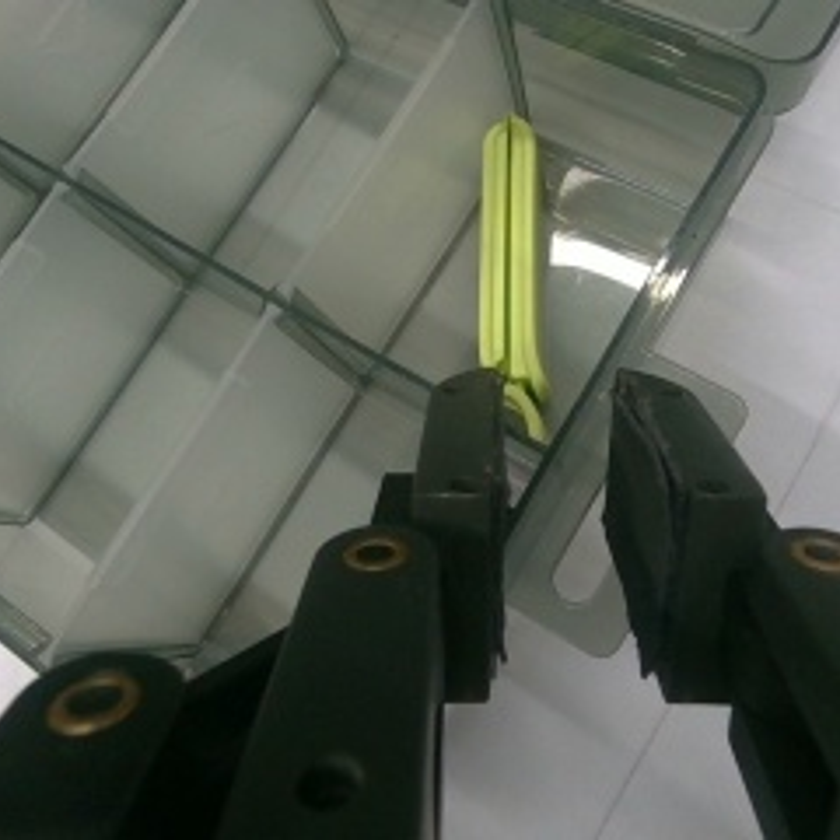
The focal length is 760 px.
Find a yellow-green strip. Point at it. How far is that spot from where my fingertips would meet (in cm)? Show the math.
Where the fingertips would meet: pixel (555, 464), depth ≈ 11.2 cm
Yellow-green strip: pixel (512, 243), depth ≈ 14.0 cm
Ahead = object depth - fingertip depth = 14.0 - 11.2 = 2.8 cm
Right of the fingertips ≈ -0.6 cm
Down from the fingertips ≈ -3.9 cm
Total distance = √(ahead² + right² + down²) = √(2.8² + (-0.6)² + (-3.9)²) = 4.8 cm
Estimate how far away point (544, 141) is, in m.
0.160
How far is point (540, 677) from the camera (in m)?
0.136
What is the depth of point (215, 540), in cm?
13.3
